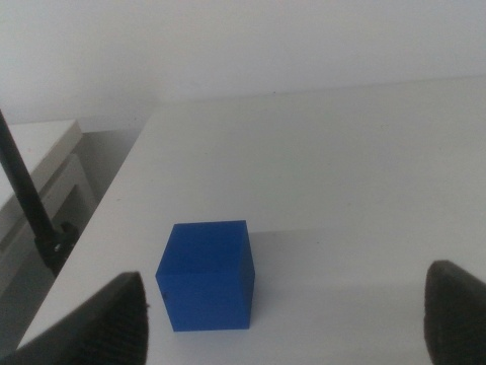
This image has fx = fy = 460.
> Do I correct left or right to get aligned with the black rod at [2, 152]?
left
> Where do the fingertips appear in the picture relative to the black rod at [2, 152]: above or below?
below
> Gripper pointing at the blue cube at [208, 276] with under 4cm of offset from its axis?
nope
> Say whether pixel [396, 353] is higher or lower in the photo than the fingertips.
lower
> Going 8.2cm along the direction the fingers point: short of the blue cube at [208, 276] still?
yep
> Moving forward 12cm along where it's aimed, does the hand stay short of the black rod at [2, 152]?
yep
